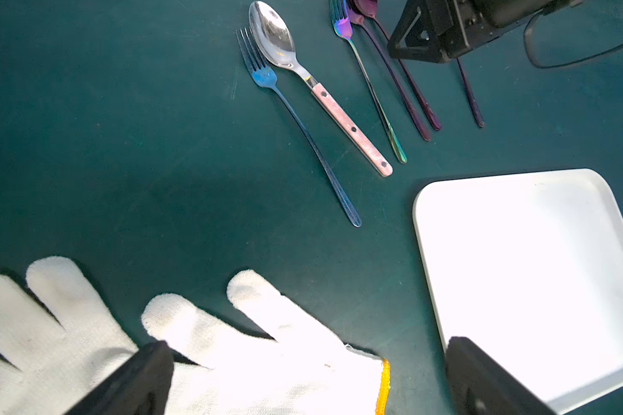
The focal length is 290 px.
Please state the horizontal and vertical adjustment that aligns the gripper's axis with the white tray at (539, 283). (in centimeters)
Right: 25.1 centimeters, then down: 14.9 centimeters.
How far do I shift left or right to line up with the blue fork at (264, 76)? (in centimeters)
Left: 4.5 centimeters.
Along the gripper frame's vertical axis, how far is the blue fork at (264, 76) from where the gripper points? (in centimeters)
Up: 4.3 centimeters.
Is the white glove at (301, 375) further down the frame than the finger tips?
Yes.
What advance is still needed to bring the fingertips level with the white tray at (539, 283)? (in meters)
0.165 meters.
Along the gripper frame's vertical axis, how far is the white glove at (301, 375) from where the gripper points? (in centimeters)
Down: 13.7 centimeters.
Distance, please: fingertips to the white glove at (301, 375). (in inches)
6.0 inches.
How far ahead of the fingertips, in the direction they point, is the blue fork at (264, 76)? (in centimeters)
23.4 centimeters.
